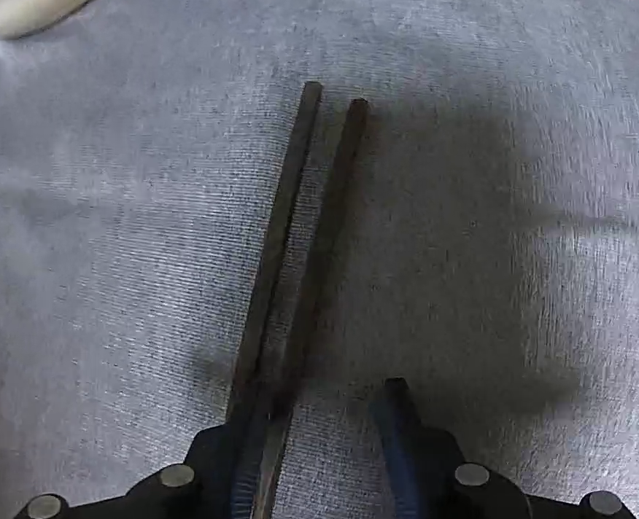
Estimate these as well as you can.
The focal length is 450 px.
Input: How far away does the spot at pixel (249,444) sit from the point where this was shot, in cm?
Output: About 9.4 cm
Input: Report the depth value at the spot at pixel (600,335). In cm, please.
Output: About 11.5 cm
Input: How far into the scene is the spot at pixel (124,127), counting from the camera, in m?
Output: About 0.164 m
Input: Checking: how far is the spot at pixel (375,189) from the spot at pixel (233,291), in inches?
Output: About 2.1 in
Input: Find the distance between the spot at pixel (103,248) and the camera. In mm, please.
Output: About 151 mm
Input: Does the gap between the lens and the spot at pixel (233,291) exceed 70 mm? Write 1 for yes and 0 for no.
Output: 1
